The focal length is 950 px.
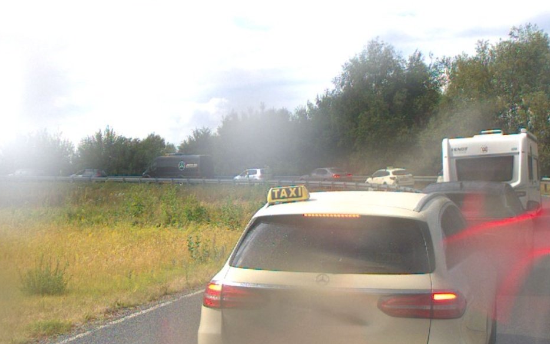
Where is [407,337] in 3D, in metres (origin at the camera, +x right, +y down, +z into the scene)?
(0.75, 0.91, 5.50)

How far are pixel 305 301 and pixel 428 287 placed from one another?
719 mm

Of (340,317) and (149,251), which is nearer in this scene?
(340,317)

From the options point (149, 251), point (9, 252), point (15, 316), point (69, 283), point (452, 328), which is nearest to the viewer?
point (452, 328)

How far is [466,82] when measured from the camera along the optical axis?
7593cm

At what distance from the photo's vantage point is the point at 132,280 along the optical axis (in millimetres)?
16073

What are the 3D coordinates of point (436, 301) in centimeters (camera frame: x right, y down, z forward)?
(92, 71, 553)

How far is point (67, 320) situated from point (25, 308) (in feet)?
6.50

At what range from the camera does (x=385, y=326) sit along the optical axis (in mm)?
5525

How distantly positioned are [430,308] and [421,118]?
7522 cm

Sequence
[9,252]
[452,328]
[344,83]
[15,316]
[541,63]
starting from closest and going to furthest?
[452,328]
[15,316]
[9,252]
[541,63]
[344,83]

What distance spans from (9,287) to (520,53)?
65.5 m

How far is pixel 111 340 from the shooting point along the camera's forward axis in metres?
9.43

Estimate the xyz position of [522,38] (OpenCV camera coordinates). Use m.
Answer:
(18.66, -9.63, 74.15)

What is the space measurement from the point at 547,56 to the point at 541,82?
2146mm

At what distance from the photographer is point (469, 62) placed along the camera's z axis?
74847 millimetres

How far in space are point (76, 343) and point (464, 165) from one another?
1904 cm

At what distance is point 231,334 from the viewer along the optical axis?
581 centimetres

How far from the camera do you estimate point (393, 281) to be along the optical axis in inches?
219

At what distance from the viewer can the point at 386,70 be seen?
263 ft

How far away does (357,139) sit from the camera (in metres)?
76.6

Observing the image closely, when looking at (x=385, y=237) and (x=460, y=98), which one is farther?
(x=460, y=98)

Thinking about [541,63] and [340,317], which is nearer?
[340,317]
